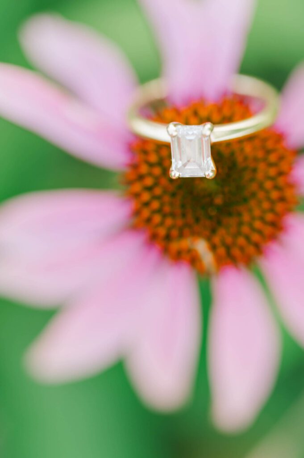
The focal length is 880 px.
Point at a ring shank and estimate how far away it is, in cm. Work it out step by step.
Location: (219, 129)
Opposite edges: (127, 116), (278, 106)
Span in pixels = √((278 − 127)² + (116 − 106)²) = 151 px
Actual span ≈ 2.1 cm
Distance from the camera = focal length × actual span ÷ span in pixels = 880 × 2.1 ÷ 151 = 12.2 cm
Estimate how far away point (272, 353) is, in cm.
13.2
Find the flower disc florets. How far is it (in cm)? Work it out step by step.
Location: (215, 201)
Opposite edges: (133, 214), (289, 172)
Span in pixels = √((289 − 133)² + (214 − 172)²) = 162 px
Actual span ≈ 2.3 cm
Distance from the camera = focal length × actual span ÷ span in pixels = 880 × 2.3 ÷ 162 = 12.5 cm
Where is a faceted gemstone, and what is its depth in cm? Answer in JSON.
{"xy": [191, 150], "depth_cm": 11.1}
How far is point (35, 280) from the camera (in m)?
0.12
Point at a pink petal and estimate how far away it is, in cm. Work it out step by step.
Location: (240, 349)
Opposite edges: (239, 430), (242, 270)
Span in pixels = √((242 − 239)² + (430 − 270)²) = 160 px
Actual span ≈ 2.4 cm
Distance from the camera = focal length × actual span ÷ span in pixels = 880 × 2.4 ÷ 160 = 13.2 cm
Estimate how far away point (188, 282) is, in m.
0.13
